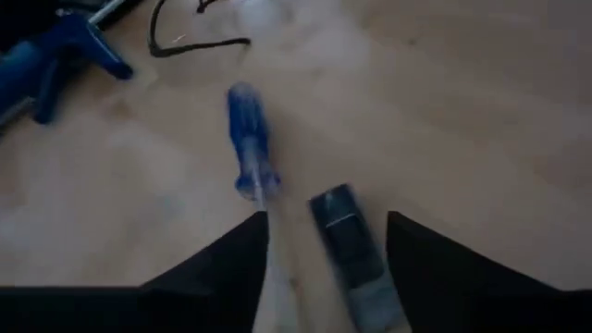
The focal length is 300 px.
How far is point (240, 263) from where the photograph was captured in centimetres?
7.0

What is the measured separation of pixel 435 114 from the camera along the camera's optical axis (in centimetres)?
17.2

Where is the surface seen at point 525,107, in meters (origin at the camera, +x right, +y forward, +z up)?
(0.118, 0.154, 0.031)

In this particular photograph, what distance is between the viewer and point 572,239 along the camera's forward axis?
0.120 meters

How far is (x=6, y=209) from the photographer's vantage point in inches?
11.15

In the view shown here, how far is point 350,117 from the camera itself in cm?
19.3

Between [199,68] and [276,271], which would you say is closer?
[276,271]

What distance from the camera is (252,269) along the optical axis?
0.264 ft

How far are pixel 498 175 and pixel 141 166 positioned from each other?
0.808 ft

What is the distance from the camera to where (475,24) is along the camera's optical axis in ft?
0.641

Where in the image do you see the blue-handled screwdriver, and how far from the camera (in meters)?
[252,139], 0.186 meters

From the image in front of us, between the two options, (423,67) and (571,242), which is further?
(423,67)

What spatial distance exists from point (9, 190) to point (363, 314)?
0.367 metres

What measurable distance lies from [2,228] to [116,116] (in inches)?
5.46

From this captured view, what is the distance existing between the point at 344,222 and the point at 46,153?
336 millimetres

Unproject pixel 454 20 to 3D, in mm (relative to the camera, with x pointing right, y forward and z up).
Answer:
(107, 204, 101)

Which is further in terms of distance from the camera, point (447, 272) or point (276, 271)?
point (276, 271)

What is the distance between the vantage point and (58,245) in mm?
230
